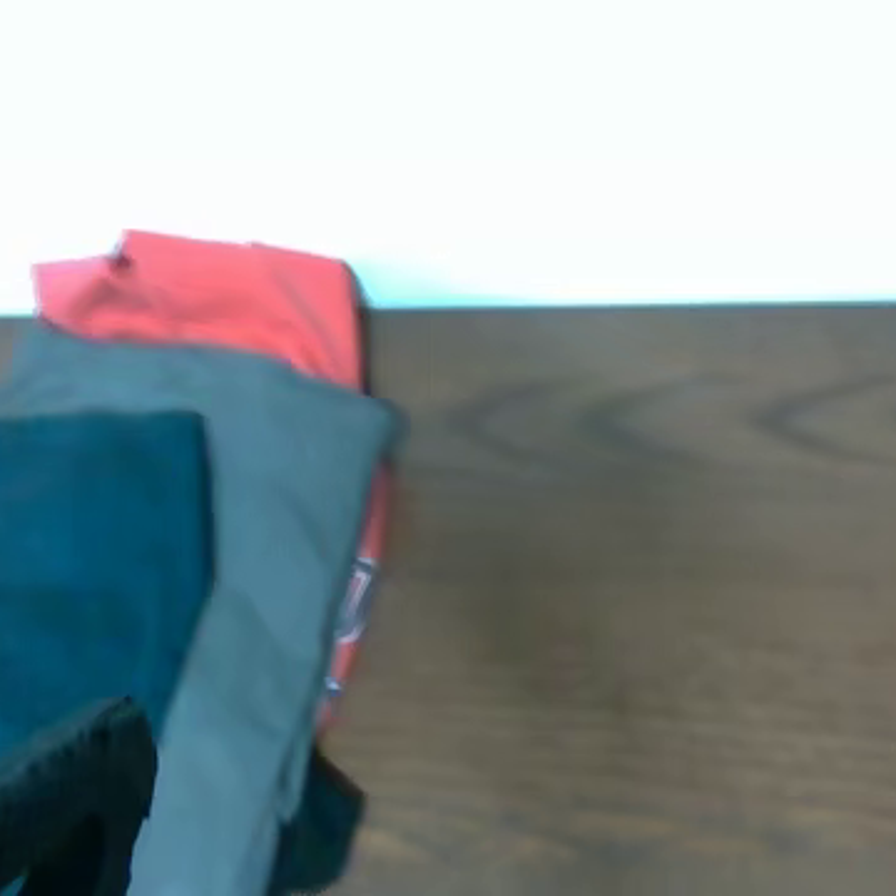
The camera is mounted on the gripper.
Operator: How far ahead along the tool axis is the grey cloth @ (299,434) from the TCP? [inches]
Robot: 13.5 inches
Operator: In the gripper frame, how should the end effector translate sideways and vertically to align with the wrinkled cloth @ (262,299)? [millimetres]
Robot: Left: 168 millimetres; down: 63 millimetres
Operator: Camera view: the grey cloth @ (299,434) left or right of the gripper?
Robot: Left
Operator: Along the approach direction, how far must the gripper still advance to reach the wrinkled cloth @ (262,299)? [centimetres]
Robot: 41.1 centimetres
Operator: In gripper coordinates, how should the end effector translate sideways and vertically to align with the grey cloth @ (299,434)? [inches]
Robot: Left: 5.3 inches; down: 4.8 inches
